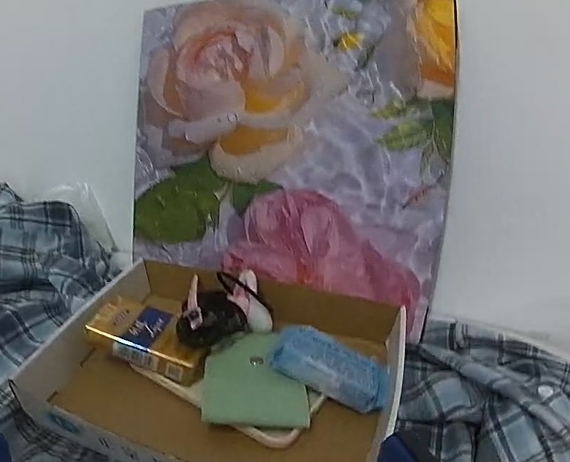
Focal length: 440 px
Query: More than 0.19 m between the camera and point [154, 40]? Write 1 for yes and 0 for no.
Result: 1
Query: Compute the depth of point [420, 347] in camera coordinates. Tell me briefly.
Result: Looks like 0.333 m.
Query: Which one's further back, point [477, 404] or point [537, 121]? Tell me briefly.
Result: Probably point [537, 121].
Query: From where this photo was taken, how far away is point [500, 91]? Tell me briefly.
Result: Around 0.338 m.
